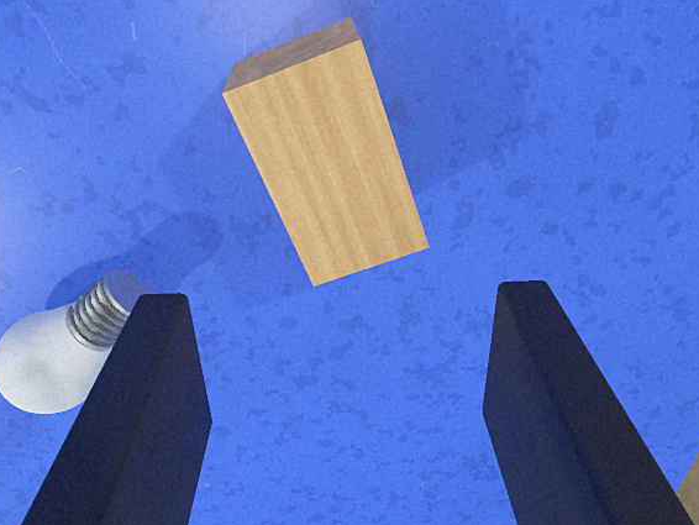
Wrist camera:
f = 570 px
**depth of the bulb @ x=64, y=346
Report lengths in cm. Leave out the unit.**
15.2

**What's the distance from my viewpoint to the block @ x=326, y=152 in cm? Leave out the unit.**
12.5

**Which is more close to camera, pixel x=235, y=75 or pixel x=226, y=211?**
pixel x=235, y=75

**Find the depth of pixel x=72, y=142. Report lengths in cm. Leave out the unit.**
14.8

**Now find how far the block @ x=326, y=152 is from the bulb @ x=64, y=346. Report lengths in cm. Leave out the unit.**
9.0

